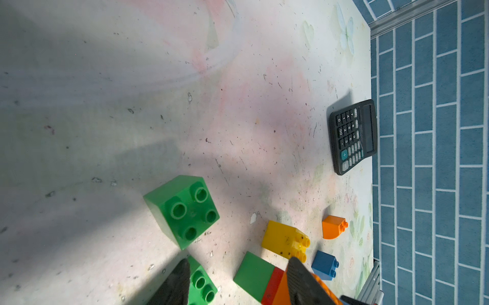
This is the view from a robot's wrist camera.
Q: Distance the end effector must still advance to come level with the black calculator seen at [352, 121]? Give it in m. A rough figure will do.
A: Approx. 0.28 m
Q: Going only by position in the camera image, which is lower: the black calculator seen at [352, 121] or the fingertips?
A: The fingertips
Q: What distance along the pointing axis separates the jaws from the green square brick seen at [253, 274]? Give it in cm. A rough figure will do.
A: Approx. 4 cm
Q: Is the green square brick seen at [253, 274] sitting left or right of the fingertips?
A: Right
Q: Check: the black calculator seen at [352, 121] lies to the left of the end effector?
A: No
